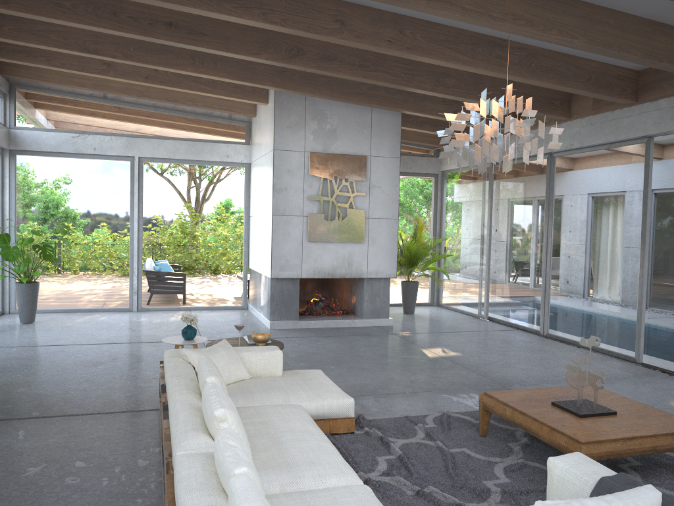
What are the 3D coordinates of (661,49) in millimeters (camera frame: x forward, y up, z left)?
(5570, 1944, -3100)

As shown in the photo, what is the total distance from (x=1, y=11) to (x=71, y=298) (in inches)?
204

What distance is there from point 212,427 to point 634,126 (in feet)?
20.9

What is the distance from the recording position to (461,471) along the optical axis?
12.4ft

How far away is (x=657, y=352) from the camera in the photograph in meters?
8.12

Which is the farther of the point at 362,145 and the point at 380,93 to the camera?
the point at 362,145

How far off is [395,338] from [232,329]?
96.0 inches

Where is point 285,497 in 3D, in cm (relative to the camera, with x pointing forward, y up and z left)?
(270, -113, 24)

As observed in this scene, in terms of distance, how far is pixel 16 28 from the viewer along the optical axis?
7027mm

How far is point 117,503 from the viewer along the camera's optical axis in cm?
325

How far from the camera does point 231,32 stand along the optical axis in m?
6.64

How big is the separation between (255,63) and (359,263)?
3336 millimetres

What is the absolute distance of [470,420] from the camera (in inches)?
189

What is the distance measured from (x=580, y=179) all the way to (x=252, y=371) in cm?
560

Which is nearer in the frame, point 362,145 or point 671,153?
point 362,145

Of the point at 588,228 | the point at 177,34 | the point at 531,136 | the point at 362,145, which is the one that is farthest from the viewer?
the point at 362,145

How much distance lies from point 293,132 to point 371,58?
6.54ft

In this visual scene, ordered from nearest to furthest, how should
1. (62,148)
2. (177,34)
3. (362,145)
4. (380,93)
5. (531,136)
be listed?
(531,136), (177,34), (380,93), (362,145), (62,148)

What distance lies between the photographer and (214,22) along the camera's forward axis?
6.58 meters

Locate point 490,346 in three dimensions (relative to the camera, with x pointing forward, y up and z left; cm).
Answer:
(792, -126, -208)

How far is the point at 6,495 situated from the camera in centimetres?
330

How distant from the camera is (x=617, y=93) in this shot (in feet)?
22.6

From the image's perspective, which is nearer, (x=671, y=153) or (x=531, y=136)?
(x=531, y=136)
